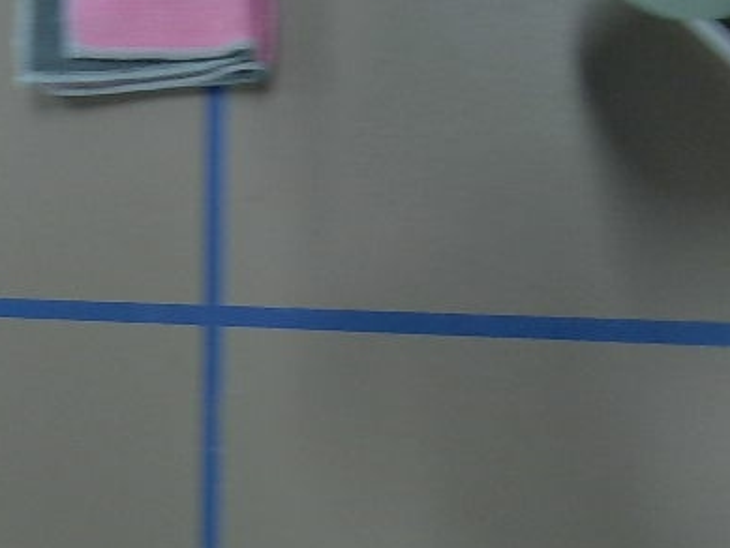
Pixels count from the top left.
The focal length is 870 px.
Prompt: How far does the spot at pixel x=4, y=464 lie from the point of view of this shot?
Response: approximately 430 mm

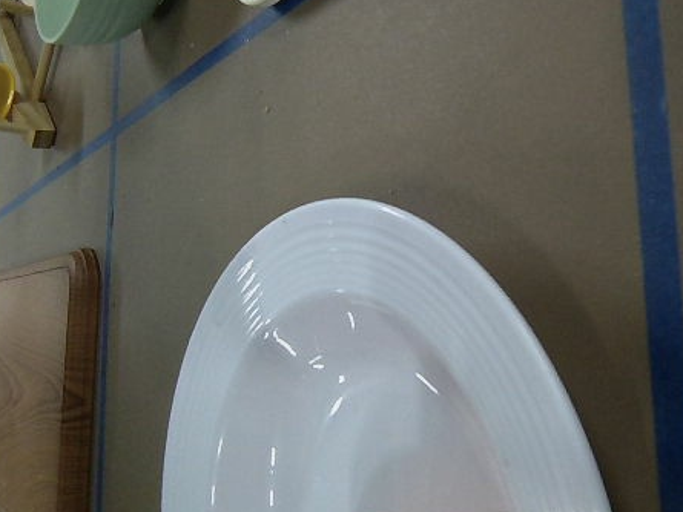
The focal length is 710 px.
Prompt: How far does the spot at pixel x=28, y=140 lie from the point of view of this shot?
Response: approximately 626 mm

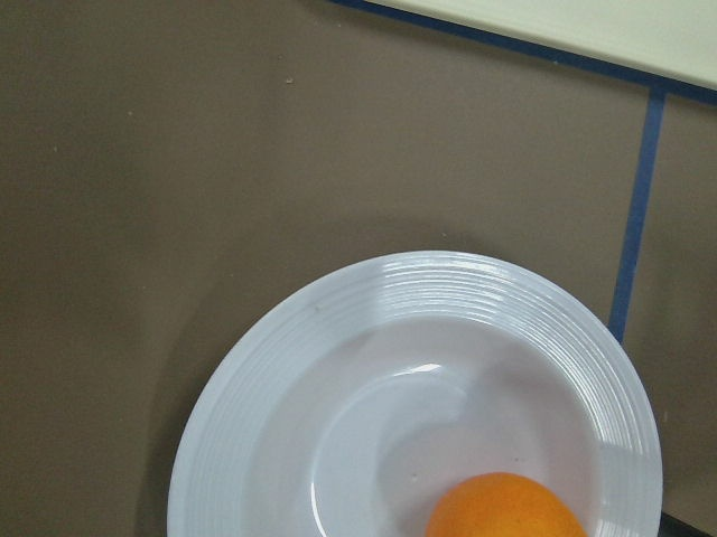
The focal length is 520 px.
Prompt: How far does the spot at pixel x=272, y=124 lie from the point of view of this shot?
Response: approximately 250 mm

